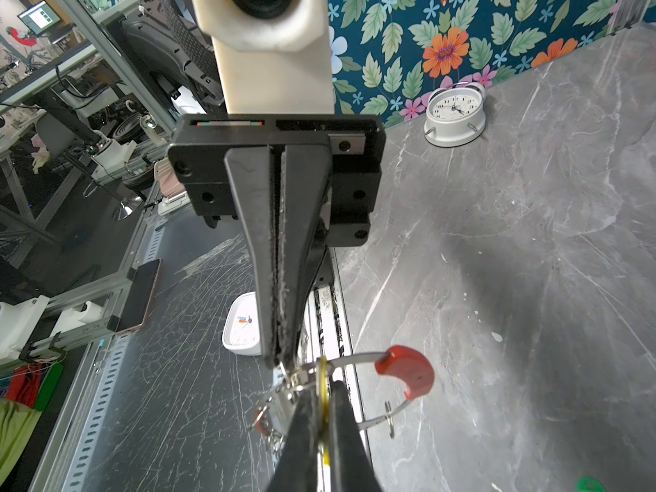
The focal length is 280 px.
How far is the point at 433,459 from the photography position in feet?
1.049

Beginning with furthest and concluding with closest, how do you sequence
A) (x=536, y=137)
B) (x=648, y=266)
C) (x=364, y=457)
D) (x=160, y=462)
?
(x=536, y=137) > (x=160, y=462) > (x=648, y=266) > (x=364, y=457)

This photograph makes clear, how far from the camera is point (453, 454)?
31.6 cm

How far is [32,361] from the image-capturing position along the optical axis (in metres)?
0.646

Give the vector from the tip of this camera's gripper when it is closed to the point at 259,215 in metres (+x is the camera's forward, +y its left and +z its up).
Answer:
(0.012, 0.024, 0.059)

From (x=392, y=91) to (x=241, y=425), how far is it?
2.356 feet

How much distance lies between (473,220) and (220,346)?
1.555 ft

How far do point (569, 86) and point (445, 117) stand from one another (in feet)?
0.813

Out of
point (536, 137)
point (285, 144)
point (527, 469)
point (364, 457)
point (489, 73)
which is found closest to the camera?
point (364, 457)

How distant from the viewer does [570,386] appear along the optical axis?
0.314 meters

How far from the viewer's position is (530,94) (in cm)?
56.5

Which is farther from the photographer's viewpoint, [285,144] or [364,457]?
[285,144]

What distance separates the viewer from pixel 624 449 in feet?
0.906

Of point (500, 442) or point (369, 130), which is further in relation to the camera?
point (500, 442)

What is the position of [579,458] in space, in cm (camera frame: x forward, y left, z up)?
(28.3, -24.7, -19.7)

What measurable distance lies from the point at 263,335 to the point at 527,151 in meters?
0.581

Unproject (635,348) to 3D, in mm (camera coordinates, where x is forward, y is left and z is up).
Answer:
(312, -335, -105)

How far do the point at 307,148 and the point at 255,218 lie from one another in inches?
1.46

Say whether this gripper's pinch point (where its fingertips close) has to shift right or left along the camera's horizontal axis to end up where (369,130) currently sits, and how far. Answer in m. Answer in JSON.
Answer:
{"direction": "right", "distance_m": 0.024}

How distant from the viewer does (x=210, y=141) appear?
119 millimetres

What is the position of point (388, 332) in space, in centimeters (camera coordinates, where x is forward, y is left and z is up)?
(40.9, -8.8, -11.8)

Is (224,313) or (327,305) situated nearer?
(327,305)

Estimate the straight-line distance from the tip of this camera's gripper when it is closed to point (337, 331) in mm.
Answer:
349

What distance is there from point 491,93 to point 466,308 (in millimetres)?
480

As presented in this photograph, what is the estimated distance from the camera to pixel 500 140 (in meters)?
0.527

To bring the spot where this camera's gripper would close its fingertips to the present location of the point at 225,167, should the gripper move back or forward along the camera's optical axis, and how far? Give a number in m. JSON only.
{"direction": "forward", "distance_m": 0.020}

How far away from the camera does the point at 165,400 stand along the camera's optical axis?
0.469 m
